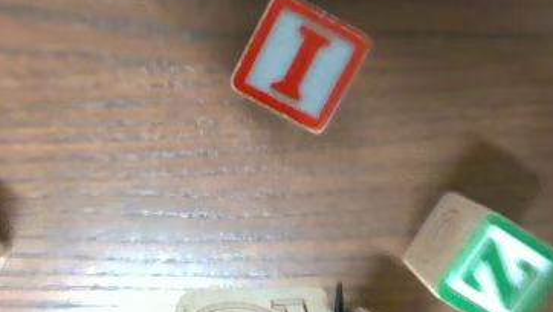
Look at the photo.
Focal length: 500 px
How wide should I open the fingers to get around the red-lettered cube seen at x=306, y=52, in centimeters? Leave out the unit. 2.9
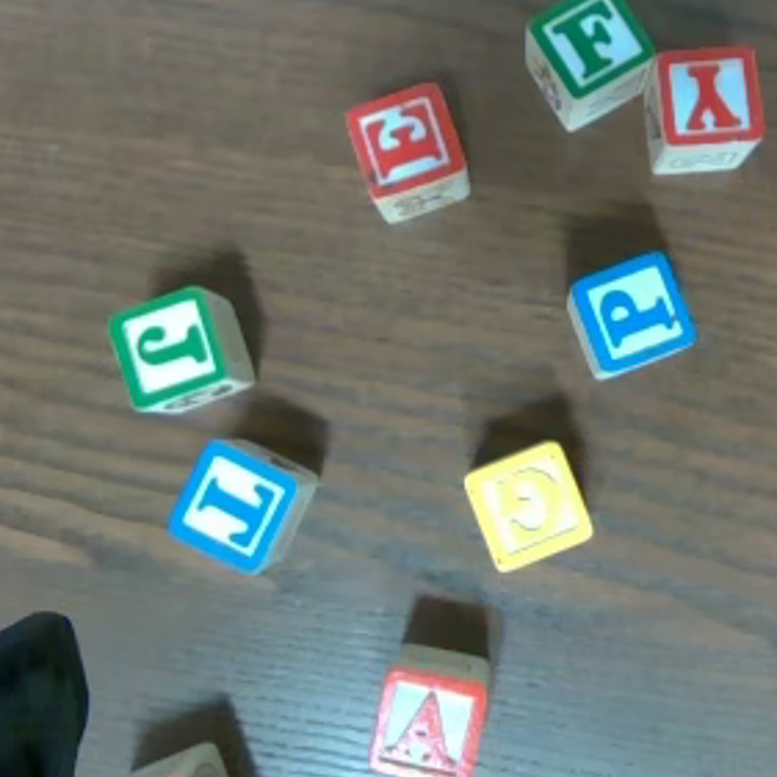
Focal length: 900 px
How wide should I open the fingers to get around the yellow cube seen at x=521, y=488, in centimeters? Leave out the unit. 3.0
